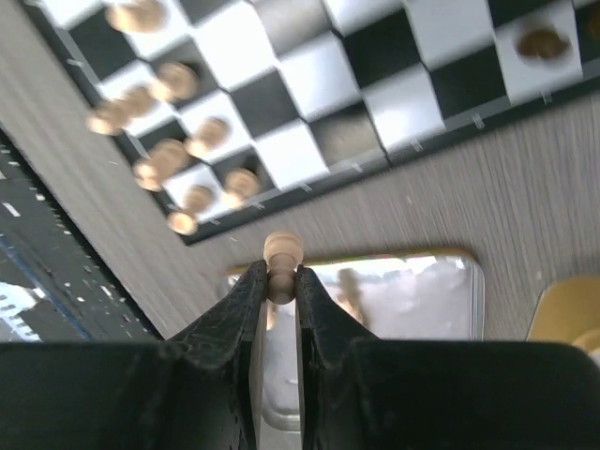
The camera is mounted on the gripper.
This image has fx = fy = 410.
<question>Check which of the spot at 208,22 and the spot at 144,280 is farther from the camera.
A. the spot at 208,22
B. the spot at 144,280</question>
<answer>B</answer>
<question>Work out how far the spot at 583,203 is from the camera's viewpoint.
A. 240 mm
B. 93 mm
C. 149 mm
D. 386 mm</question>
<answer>A</answer>
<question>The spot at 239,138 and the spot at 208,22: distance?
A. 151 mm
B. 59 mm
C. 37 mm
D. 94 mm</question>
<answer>B</answer>
